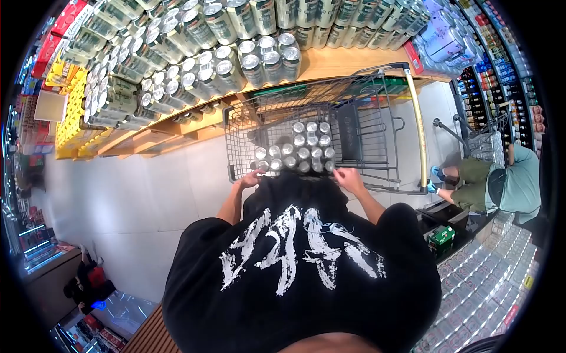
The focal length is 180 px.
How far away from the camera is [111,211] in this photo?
80.41 inches

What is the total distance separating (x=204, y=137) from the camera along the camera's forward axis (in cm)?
132.9

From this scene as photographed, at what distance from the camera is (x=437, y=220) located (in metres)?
1.05

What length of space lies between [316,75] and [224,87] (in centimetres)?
35.4

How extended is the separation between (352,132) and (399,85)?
482 mm

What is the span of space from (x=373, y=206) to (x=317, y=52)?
25.05 inches

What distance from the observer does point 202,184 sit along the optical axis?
1314mm

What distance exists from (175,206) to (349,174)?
1.45 meters

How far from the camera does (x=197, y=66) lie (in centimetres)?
49.2

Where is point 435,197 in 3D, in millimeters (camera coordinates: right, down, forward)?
(1624, 226, 1302)

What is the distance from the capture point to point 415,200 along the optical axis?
54.24 inches

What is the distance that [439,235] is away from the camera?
859 millimetres

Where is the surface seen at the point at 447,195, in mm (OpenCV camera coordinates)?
(1382, 166, 958)

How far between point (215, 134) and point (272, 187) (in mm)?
929

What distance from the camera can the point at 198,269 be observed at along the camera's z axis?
0.23 m

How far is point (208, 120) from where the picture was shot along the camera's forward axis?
39.86 inches

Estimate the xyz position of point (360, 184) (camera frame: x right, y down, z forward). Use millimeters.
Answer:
(305, 35, 614)
